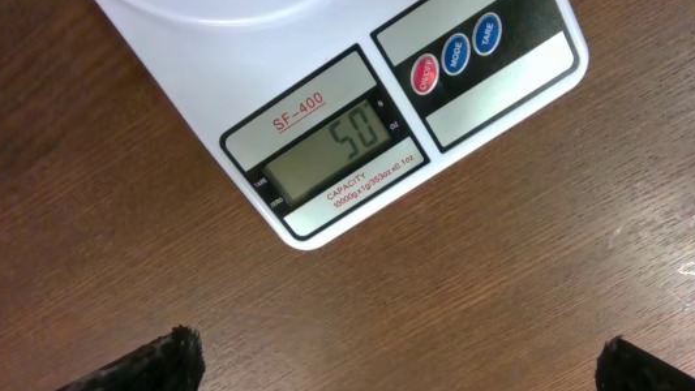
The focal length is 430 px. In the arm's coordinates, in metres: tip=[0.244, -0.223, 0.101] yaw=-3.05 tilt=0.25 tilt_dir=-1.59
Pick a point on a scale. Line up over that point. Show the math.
Scale: pixel (342, 78)
Where the gripper would land: (398, 231)
Error right in the image ≈ -0.023 m
Error up in the image ≈ 0.068 m
Image right, in the arm's axes = (cos(yaw), sin(yaw)) = (cos(-3.05), sin(-3.05)) = (-0.996, -0.091)
Image up, in the arm's axes = (-sin(yaw), cos(yaw)) = (0.091, -0.996)
Move = error right · image right + error up · image up = -0.023 · (-0.996, -0.091) + 0.068 · (0.091, -0.996) = (0.029, -0.066) m
New position = tip + move = (0.244, -0.223) + (0.029, -0.066) = (0.273, -0.289) m
Distance to move = √(0.029² + (-0.066)²) = 0.072 m
Lined up to begin with (within 0.02 m)? 0.072 ≥ 0.02, so no
